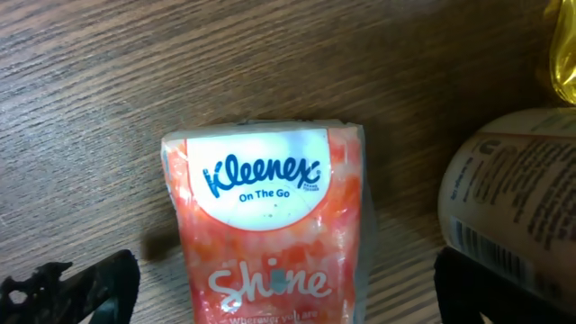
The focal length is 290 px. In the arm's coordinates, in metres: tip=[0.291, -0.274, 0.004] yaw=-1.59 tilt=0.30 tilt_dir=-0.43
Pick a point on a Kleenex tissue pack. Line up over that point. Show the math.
Kleenex tissue pack: pixel (269, 224)
Spot straight below the gripper: (285, 266)
Error right in the picture: about -0.005 m
Error up in the picture: about 0.020 m
Picture right, in the arm's axes = (cos(yaw), sin(yaw)) = (cos(-1.59), sin(-1.59)) = (-0.019, -1.000)
Picture up, in the arm's axes = (-sin(yaw), cos(yaw)) = (1.000, -0.019)
Move = error right * picture right + error up * picture up = -0.005 * (-0.019, -1.000) + 0.020 * (1.000, -0.019) = (0.020, 0.005) m
Target = tip + move = (0.291, -0.274) + (0.020, 0.005) = (0.311, -0.269) m
Length of the move = sqrt(0.020^2 + 0.005^2) = 0.021 m
Lined up already (within 0.02 m)? 0.021 >= 0.02, so no
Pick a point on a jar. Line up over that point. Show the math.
Jar: pixel (504, 207)
Spot straight below the gripper: (285, 266)
Error right in the picture: about 0.059 m
Error up in the picture: about 0.025 m
Picture right, in the arm's axes = (cos(yaw), sin(yaw)) = (cos(-1.59), sin(-1.59)) = (-0.019, -1.000)
Picture up, in the arm's axes = (-sin(yaw), cos(yaw)) = (1.000, -0.019)
Move = error right * picture right + error up * picture up = 0.059 * (-0.019, -1.000) + 0.025 * (1.000, -0.019) = (0.024, -0.059) m
Target = tip + move = (0.291, -0.274) + (0.024, -0.059) = (0.315, -0.333) m
Length of the move = sqrt(0.024^2 + (-0.059)^2) = 0.064 m
Lined up already (within 0.02 m)? 0.064 >= 0.02, so no
